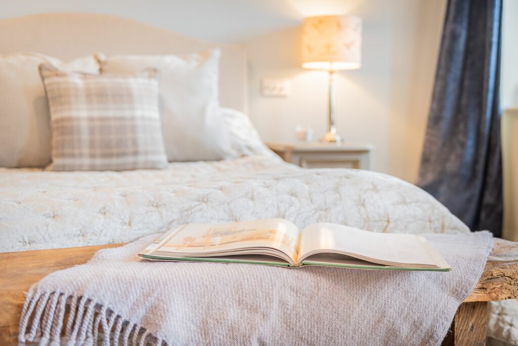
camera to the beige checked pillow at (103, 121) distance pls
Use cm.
around 272.6cm
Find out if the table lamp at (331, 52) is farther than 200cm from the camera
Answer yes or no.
yes
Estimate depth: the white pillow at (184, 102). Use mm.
around 2997mm
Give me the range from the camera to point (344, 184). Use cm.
around 217.5cm
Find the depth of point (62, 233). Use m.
around 1.948m
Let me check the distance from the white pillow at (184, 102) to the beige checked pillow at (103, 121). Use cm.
around 39.3cm
